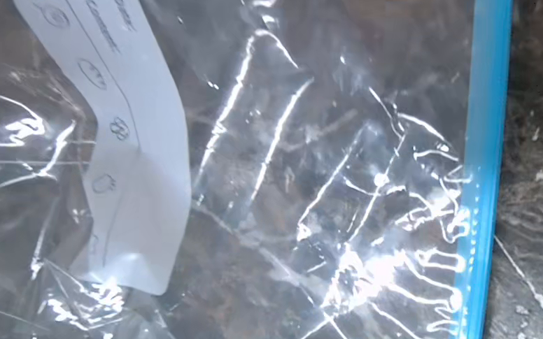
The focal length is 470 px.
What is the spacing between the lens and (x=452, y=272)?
0.576 feet

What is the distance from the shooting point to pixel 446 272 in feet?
0.582

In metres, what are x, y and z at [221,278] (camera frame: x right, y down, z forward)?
(-0.022, 0.054, 0.260)

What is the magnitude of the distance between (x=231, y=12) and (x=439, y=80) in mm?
109

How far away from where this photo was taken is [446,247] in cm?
17.6

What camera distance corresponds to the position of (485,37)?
0.522 ft

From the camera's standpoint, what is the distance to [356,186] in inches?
7.93

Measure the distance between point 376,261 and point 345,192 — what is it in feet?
0.103

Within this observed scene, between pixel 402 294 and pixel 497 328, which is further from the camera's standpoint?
pixel 402 294

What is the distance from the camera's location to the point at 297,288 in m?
0.227

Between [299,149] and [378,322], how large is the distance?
81mm

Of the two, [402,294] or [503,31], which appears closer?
[503,31]

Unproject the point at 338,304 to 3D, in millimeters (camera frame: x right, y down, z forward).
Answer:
(32, 58, 213)

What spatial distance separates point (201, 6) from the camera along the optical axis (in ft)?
0.815

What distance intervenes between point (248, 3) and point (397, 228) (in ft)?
0.389

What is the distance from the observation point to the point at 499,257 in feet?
0.532

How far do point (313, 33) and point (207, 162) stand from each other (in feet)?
0.283

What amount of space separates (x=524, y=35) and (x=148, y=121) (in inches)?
7.28

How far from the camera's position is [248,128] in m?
0.237

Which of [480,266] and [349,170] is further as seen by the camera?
[349,170]

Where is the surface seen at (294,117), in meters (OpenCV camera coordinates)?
(0.013, -0.022, 0.219)
